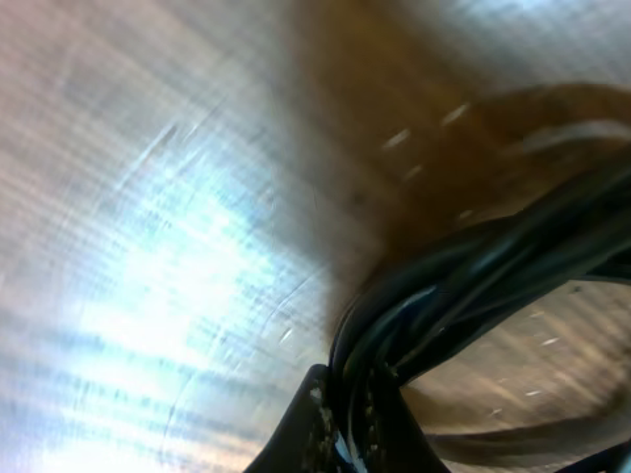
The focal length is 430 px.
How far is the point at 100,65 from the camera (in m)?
0.075

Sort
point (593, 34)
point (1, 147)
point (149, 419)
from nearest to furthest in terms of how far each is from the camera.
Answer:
point (593, 34), point (1, 147), point (149, 419)

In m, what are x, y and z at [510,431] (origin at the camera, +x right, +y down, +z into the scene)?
(0.053, 0.053, 0.111)

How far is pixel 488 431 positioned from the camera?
112 mm

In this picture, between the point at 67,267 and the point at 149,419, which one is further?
the point at 149,419

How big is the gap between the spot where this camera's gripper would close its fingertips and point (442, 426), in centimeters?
3.7

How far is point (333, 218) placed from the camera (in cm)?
8.5

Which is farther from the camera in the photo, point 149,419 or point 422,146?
point 149,419

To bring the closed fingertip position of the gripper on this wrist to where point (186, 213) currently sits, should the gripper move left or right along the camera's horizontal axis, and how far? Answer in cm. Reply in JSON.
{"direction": "left", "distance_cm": 3.4}

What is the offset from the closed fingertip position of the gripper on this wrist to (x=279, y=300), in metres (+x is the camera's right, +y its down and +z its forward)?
(-0.016, -0.020, 0.002)

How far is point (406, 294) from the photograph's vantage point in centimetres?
8.3

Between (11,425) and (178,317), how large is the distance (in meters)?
0.071

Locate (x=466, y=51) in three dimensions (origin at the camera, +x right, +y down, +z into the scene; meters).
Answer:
(0.024, -0.030, 0.066)

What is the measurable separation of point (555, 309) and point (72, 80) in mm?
103

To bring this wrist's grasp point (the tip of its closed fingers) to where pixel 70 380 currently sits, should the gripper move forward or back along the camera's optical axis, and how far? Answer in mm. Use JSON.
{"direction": "forward", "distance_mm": 23}

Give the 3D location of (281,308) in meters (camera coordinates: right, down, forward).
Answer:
(-0.007, 0.016, 0.098)

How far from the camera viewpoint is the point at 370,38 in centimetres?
6.7

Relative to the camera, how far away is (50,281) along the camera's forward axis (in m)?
0.101

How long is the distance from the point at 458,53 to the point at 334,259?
45 millimetres

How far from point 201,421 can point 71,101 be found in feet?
0.286

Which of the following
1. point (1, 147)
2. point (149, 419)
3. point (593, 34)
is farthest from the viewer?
point (149, 419)

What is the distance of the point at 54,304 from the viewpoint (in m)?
0.104

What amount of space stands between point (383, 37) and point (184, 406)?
10.4cm

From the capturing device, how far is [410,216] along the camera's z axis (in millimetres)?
82

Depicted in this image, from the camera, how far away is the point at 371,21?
0.217ft

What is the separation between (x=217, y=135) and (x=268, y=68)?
1.5 centimetres
